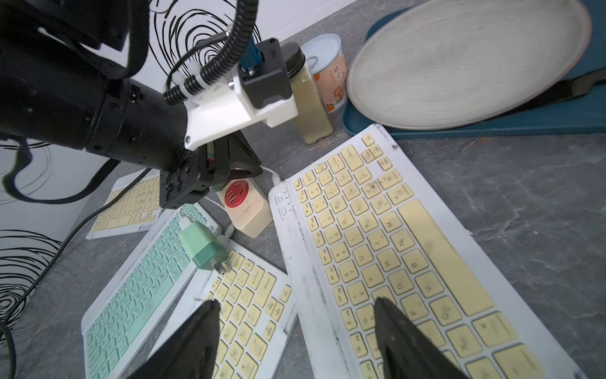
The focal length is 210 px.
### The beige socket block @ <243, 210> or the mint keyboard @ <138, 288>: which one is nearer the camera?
The beige socket block is nearer the lens.

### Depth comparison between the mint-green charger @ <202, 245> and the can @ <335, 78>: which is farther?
The can is more distant.

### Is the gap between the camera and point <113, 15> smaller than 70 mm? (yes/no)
No.

